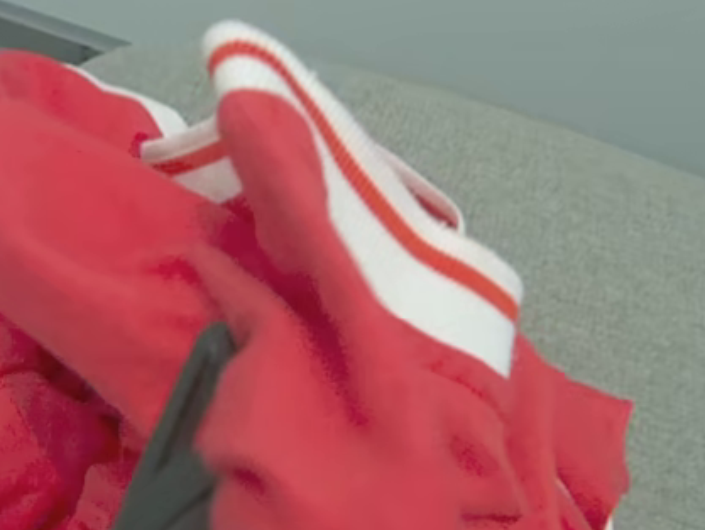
What depth does the camera see the spot at pixel x=636, y=293 at? (in cm) Reply in plain English.
=> The depth is 30.1 centimeters.
Depth of the spot at pixel x=570, y=202 from the viewer? (in cm) Reply in plain English.
=> About 32.6 centimeters from the camera.
Estimate depth: the spot at pixel x=9, y=14. (in cm) Reply in plain English.
=> I'd estimate 68.8 centimeters.
Which has more distance from the camera: the spot at pixel x=665, y=236 or the spot at pixel x=577, y=77? Reply in plain English.
=> I'd go with the spot at pixel x=577, y=77.
Judging from the image, how far is the spot at pixel x=597, y=207 from the spot at pixel x=577, y=77? (in cm) Reply in plain English.
=> 31.4 centimeters
How far away does the spot at pixel x=597, y=207 sit from the point where this was shot? (in cm) Reply in plain English.
=> I'd say 32.8 centimeters.
